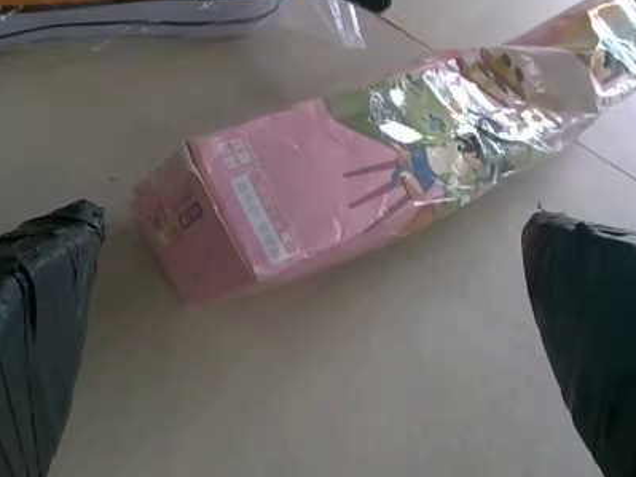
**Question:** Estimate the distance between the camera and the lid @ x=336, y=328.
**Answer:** This photo doesn't show any lid.

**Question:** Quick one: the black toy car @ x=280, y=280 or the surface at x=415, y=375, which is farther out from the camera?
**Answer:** There isn't a black toy car in this view.

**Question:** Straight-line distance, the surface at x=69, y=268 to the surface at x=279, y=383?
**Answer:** 11.1 cm

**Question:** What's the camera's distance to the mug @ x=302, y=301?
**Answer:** I can't find the mug in this picture.

